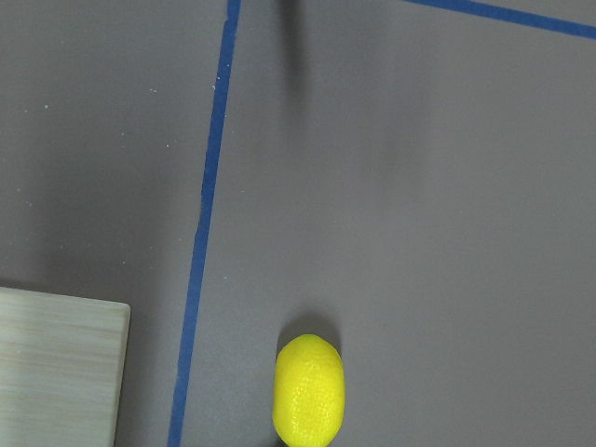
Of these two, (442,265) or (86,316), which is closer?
(86,316)

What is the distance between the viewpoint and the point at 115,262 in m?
0.325

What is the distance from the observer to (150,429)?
0.333m

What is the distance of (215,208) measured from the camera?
32.8 cm

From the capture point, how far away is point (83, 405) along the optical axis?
1.044 feet

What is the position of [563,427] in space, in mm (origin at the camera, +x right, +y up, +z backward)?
(223, -174, -361)

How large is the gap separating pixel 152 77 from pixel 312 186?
14.4cm

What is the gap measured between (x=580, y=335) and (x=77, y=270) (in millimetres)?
406

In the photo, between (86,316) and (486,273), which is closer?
(86,316)

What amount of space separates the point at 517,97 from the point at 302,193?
18.8 cm

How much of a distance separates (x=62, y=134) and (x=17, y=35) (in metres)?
0.077

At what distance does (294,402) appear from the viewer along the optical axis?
30.2 centimetres

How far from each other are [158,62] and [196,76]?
0.029 meters

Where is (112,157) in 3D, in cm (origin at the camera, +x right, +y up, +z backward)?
(-13.9, 4.8, -32.0)

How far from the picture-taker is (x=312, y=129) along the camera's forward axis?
33.0 centimetres

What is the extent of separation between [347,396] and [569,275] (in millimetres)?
207

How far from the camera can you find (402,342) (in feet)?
1.134

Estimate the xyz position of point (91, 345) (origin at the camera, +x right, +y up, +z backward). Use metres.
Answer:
(-0.153, -0.091, -0.317)

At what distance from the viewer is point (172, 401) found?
1.093 ft

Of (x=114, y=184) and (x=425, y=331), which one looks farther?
(x=425, y=331)

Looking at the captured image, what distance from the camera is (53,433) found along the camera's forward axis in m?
0.317
